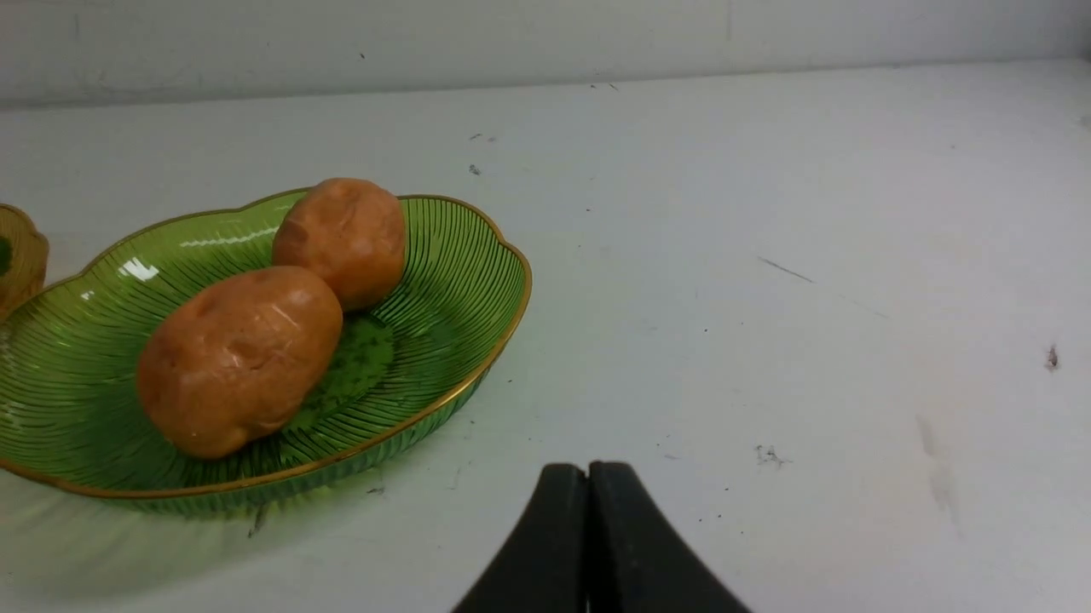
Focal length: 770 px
**Question:** For my lab report, what is the width of the potato near (236, 354)?
**Answer:** around 3.5 inches

